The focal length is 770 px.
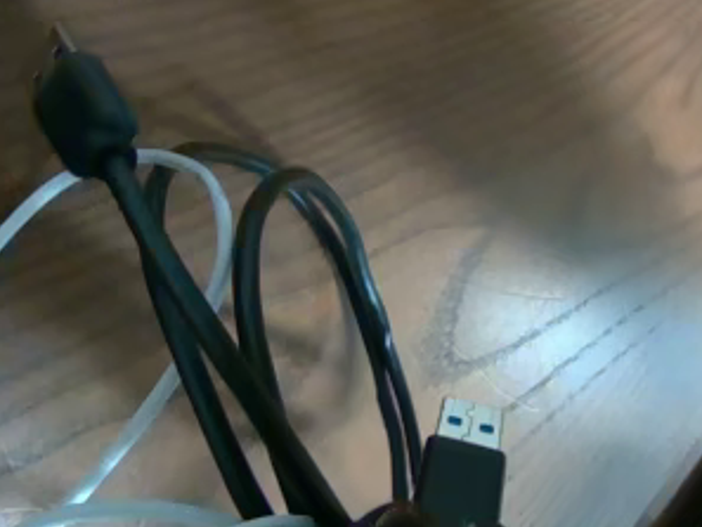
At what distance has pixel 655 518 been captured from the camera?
0.394 metres

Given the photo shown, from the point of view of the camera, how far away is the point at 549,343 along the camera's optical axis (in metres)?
0.315

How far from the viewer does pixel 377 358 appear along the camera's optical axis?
0.233m

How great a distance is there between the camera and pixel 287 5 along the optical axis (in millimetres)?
218

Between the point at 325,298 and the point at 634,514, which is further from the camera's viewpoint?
the point at 634,514

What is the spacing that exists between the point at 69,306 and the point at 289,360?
0.215 feet

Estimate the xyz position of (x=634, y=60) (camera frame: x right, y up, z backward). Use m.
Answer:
(0.136, 0.097, -0.360)

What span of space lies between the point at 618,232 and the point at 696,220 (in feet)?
0.298

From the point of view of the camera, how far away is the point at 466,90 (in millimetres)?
273

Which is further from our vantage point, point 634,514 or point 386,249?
point 634,514

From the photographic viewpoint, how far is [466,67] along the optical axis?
0.272 metres

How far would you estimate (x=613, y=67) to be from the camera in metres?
0.345

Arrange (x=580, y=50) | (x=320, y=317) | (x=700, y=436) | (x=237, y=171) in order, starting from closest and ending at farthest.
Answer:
(x=237, y=171) → (x=320, y=317) → (x=580, y=50) → (x=700, y=436)

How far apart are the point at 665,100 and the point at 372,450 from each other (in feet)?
0.828

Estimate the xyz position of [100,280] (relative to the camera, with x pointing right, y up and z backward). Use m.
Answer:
(-0.057, -0.004, -0.183)

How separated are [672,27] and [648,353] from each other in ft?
0.555

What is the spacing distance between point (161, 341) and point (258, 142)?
0.059 m

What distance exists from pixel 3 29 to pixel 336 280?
108 mm

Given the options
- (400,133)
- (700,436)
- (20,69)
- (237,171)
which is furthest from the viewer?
(700,436)

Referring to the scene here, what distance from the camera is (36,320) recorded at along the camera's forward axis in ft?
0.571

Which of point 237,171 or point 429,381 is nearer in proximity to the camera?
point 237,171

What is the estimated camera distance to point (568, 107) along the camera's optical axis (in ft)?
1.047

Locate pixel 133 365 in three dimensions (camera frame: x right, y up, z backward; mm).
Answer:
(-52, -25, -190)
